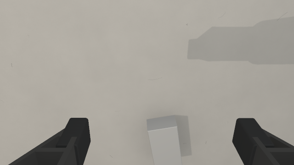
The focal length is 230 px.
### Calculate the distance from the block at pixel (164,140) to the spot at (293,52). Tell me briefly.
~17.3 cm

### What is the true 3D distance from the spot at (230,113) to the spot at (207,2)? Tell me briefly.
My estimate is 13.7 cm.

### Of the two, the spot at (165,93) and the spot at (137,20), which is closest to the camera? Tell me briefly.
The spot at (137,20) is in front.

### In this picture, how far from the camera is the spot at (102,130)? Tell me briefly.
Around 28.9 cm.

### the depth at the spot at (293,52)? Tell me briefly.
That's 25.6 cm.

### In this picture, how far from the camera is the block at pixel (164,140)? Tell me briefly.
27.0 cm or so.

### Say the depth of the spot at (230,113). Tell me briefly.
28.7 cm, roughly.

